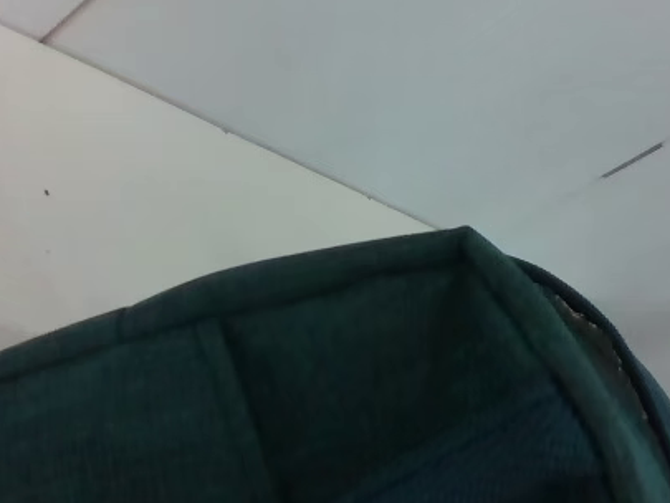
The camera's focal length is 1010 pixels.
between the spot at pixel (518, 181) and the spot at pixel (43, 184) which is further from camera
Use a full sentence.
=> For the spot at pixel (518, 181) versus the spot at pixel (43, 184), the deeper object is the spot at pixel (518, 181).
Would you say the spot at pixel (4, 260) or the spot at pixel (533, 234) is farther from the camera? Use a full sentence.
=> Comparing the spot at pixel (533, 234) and the spot at pixel (4, 260), the more distant object is the spot at pixel (533, 234).
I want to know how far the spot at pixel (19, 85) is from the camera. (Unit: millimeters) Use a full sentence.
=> Relative to the camera, the spot at pixel (19, 85) sits at a depth of 402 millimetres.
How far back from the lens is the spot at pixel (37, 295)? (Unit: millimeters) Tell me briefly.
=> The depth of the spot at pixel (37, 295) is 354 millimetres.
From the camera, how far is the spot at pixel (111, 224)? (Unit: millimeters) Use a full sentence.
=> Relative to the camera, the spot at pixel (111, 224) sits at a depth of 406 millimetres.
